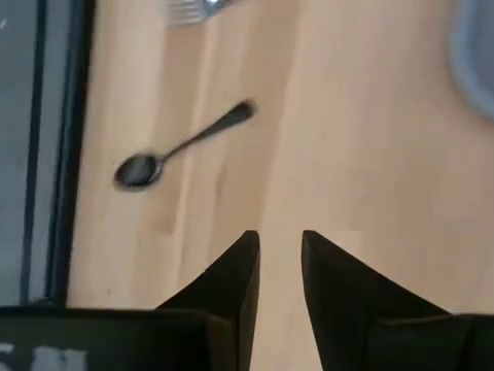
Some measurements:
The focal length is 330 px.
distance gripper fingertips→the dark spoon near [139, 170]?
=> ~27.5 centimeters
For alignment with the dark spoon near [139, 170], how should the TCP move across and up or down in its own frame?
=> left: 12.7 centimeters and down: 4.6 centimeters
